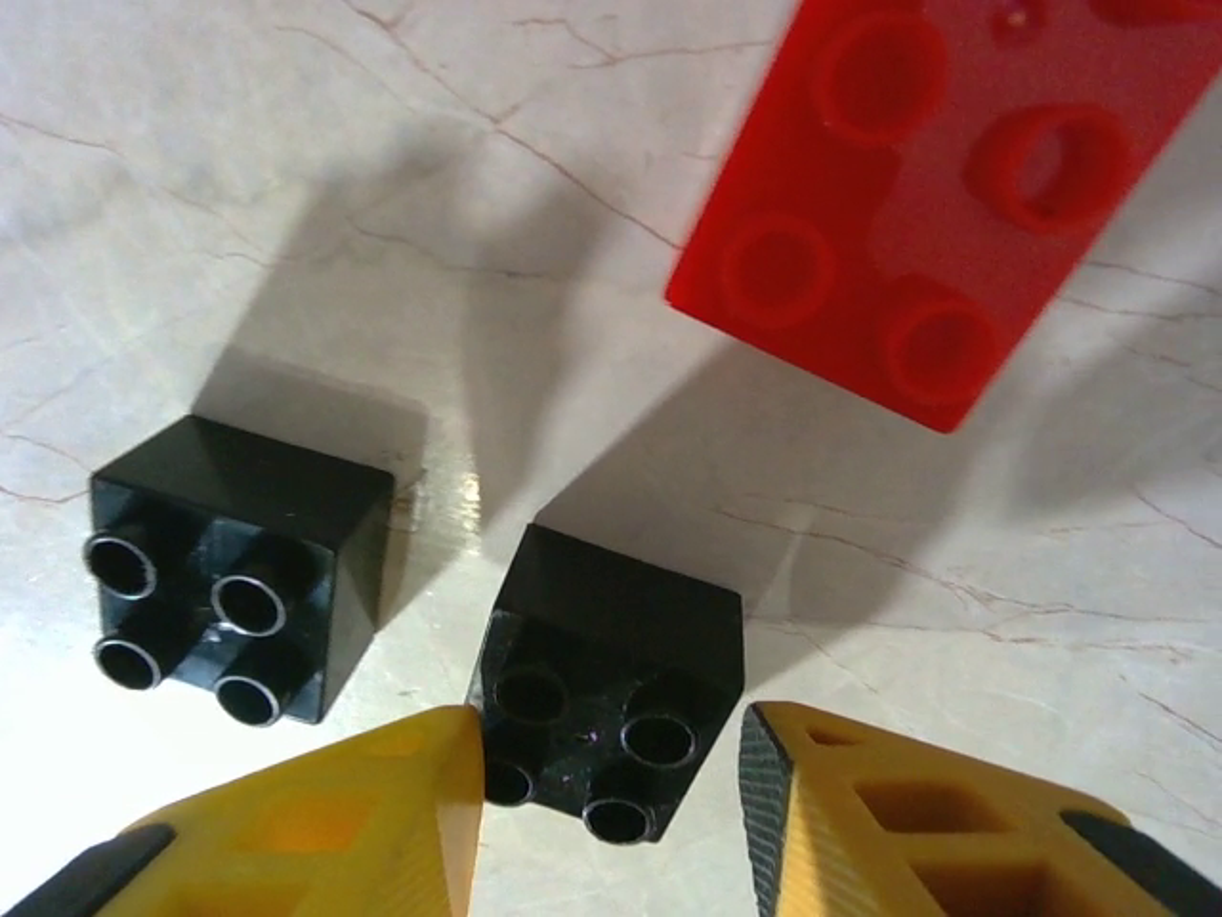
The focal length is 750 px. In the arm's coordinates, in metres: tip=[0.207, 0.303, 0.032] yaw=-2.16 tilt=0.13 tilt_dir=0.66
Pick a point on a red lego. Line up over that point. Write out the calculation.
Red lego: at (936, 153)
Spot straight below the gripper: (614, 743)
Offset right in the image ≈ 0.027 m
Offset up in the image ≈ 0.067 m
Image right, in the arm's axes = (cos(yaw), sin(yaw)) = (cos(-2.16), sin(-2.16)) = (-0.556, -0.831)
Image up, in the arm's axes = (-sin(yaw), cos(yaw)) = (0.831, -0.556)
Move = offset right * image right + offset up * image up = 0.027 * (-0.556, -0.831) + 0.067 * (0.831, -0.556) = (0.041, -0.060) m
Goal = tip + move = (0.207, 0.303) + (0.041, -0.060) = (0.248, 0.243) m
Length of the move = sqrt(0.041^2 + (-0.060)^2) = 0.073 m
Lined up before moving (within 0.02 m)? 0.073 >= 0.02, so no
